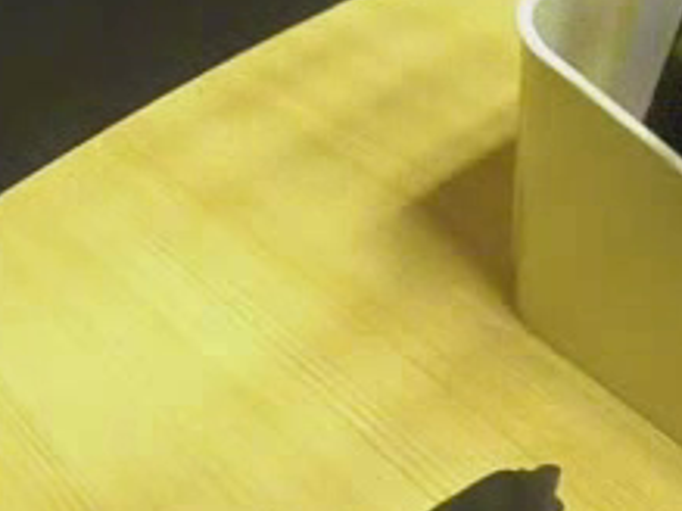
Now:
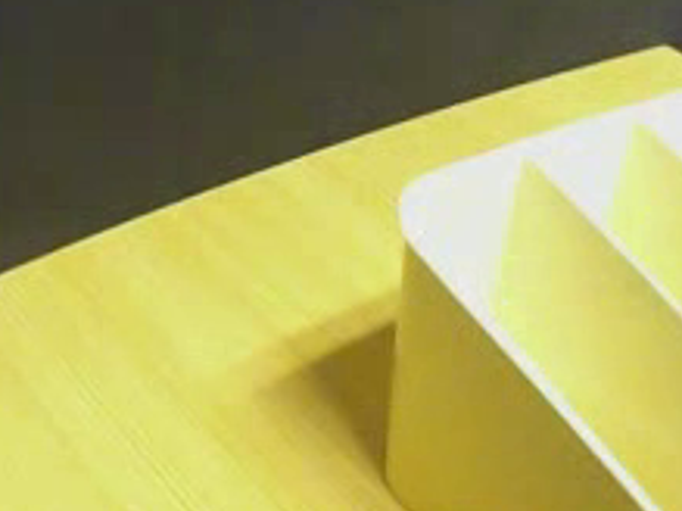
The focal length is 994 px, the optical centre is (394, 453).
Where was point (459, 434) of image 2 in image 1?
[602, 253]
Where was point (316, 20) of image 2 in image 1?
out of view
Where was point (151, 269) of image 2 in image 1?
[221, 134]
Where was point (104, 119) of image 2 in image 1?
out of view
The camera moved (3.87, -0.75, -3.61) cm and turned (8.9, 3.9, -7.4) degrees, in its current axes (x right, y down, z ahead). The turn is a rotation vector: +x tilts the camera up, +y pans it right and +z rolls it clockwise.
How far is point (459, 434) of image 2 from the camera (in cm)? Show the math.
In image 1: (602, 253)
Lens distortion: too large to triangulate
Depth by eye ≈ 45.0 cm
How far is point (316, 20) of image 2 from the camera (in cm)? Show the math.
In image 1: out of view, so can't triangulate
Depth by eye ≈ 58.2 cm
